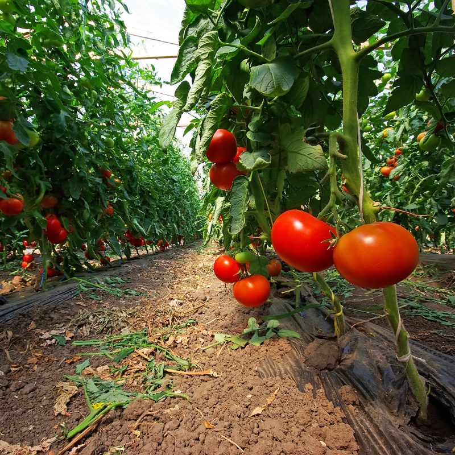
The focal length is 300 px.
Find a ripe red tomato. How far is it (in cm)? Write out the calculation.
Pixel: (376, 255)
Opposite edges: (333, 260), (417, 249)
Apparent span = sqrt((417 - 333)^2 + (260 - 249)^2) = 85 px
Actual span ≈ 8.2 cm
Depth = focal length * actual span / apparent span = 300 * 8.2 / 85 = 28.9 cm
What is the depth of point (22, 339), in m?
0.75
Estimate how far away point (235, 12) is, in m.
0.41
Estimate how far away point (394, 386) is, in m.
0.49
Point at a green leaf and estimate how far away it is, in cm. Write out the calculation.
Pixel: (202, 67)
Opposite edges: (190, 110), (212, 31)
Apparent span = sqrt((212 - 190)^2 + (110 - 31)^2) = 82 px
Actual span ≈ 10.1 cm
Depth = focal length * actual span / apparent span = 300 * 10.1 / 82 = 37.0 cm
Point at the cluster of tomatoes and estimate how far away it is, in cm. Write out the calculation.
Pixel: (242, 279)
Opposite edges: (216, 259), (269, 293)
Apparent span = sqrt((269 - 216)^2 + (293 - 259)^2) = 63 px
Actual span ≈ 13.4 cm
Depth = focal length * actual span / apparent span = 300 * 13.4 / 63 = 63.8 cm
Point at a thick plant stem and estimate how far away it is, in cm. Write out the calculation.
Pixel: (405, 349)
Opposite edges: (385, 288), (425, 418)
Apparent span = sqrt((425 - 385)^2 + (418 - 288)^2) = 136 px
Actual span ≈ 19.1 cm
Depth = focal length * actual span / apparent span = 300 * 19.1 / 136 = 42.1 cm
